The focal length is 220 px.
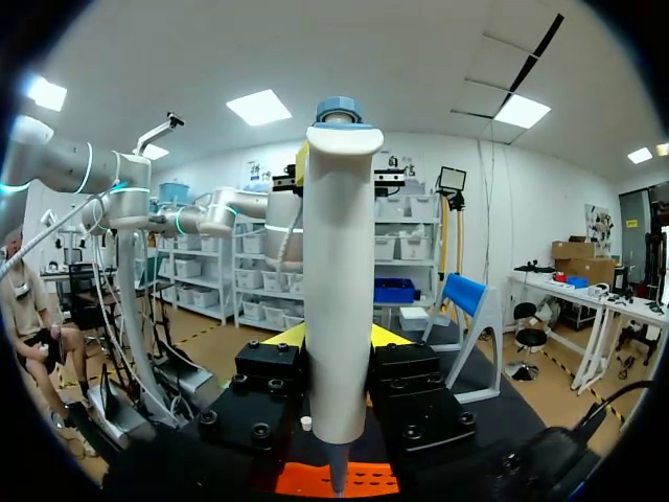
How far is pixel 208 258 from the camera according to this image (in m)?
3.15

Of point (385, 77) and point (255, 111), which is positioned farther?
point (255, 111)

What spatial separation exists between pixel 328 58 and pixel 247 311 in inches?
113.50

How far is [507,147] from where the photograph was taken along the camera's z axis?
7.664ft

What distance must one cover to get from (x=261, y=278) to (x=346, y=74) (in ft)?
7.95

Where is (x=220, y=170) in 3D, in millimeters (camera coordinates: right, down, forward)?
(-1993, -1227, 3172)

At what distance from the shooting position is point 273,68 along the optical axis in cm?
143.9

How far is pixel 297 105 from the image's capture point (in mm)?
2095

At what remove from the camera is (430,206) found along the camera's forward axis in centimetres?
205.9

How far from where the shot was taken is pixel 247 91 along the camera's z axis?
1.74m

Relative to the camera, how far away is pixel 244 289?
244.0 cm

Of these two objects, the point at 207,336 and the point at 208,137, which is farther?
the point at 208,137

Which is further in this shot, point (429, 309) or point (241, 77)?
point (429, 309)

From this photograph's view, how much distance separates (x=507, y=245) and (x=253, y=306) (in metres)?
3.41

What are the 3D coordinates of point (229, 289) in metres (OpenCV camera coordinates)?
(-1.535, 0.628, 2.781)

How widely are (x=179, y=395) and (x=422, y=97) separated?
311.1cm

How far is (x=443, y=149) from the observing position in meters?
2.53

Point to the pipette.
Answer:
[337, 252]
